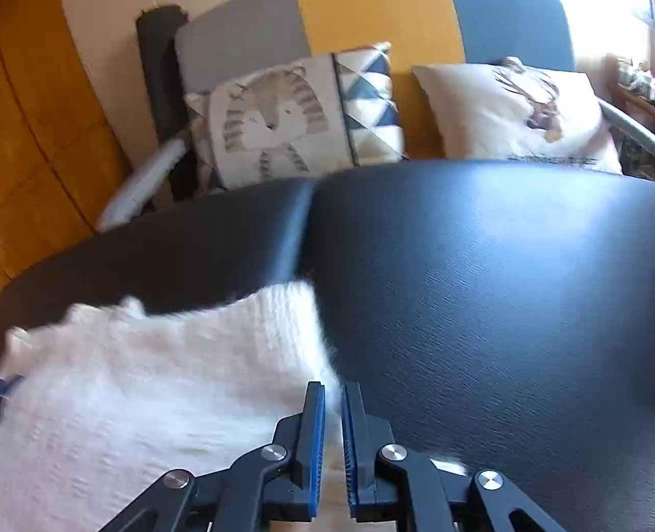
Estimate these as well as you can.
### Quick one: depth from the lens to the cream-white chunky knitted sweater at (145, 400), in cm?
14.0 cm

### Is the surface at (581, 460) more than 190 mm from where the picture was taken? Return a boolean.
false

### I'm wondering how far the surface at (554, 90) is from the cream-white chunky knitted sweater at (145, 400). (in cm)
87.4 cm

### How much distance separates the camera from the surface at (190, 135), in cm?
76.7 cm

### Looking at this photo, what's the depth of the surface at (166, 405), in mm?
136 mm

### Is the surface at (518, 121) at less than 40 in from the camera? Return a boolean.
true

